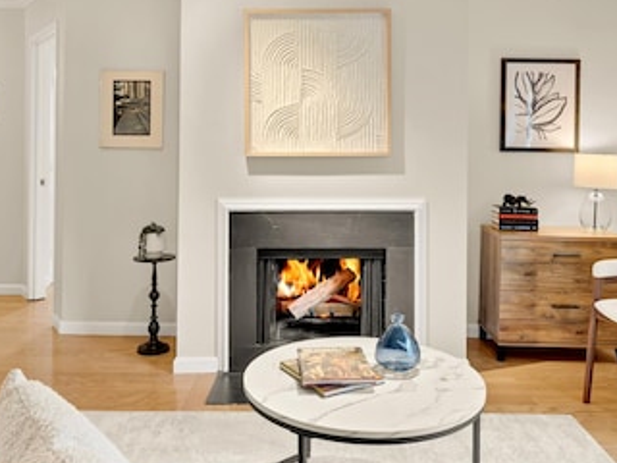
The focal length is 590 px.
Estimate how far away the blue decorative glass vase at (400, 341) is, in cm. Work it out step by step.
Edges: (398, 313), (398, 376)
True span: about 22.2 cm
Apparent span = 376 - 313 = 63 px
Distance from the camera = focal length * true span / apparent span = 590 * 22.2 / 63 = 207.9 cm
